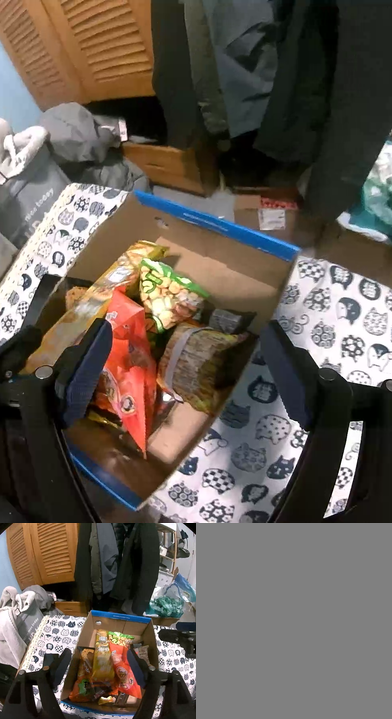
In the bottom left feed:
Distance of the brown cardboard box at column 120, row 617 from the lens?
12.5 in.

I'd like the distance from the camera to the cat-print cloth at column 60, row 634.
15.9 in.

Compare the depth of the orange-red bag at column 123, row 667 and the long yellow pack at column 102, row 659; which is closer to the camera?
The orange-red bag.

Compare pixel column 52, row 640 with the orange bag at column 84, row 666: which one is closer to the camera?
The orange bag at column 84, row 666.

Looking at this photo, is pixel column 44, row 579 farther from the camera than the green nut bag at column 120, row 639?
Yes.

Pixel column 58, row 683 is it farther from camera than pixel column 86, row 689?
No.

